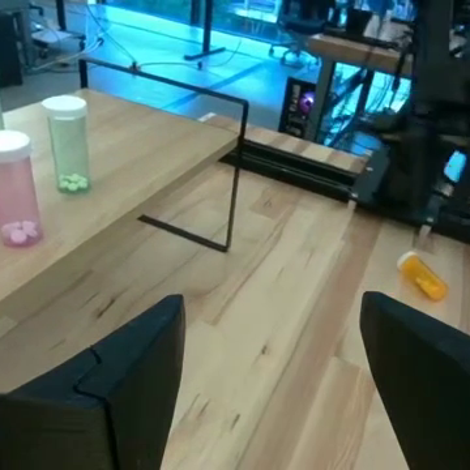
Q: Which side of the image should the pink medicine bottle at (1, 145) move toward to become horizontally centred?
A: right
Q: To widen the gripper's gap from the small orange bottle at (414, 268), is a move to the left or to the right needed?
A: left
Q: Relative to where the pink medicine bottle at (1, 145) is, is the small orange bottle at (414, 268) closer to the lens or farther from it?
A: farther
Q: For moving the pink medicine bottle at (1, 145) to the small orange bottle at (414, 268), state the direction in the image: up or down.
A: down
